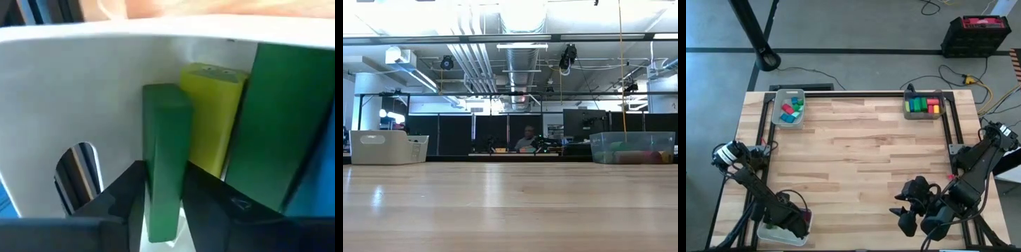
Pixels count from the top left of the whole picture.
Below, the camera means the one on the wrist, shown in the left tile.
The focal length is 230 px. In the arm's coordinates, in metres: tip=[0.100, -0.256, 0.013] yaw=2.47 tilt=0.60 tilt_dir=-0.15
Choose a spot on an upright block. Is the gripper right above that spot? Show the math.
Upright block: at (163, 166)
Where the gripper would land: (163, 169)
Error right in the picture ≈ 0.005 m
Error up in the picture ≈ 0.016 m
Picture right, in the arm's axes = (cos(yaw), sin(yaw)) = (cos(2.47), sin(2.47)) = (-0.783, 0.622)
Picture up, in the arm's axes = (-sin(yaw), cos(yaw)) = (-0.622, -0.783)
Move = error right · picture right + error up · picture up = 0.005 · (-0.783, 0.622) + 0.016 · (-0.622, -0.783) = (-0.014, -0.009) m
Goal = tip + move = (0.100, -0.256) + (-0.014, -0.009) = (0.086, -0.265) m
Distance to move = √((-0.014)² + (-0.009)²) = 0.017 m
Lined up (within 0.02 m)? 0.017 < 0.02, so yes
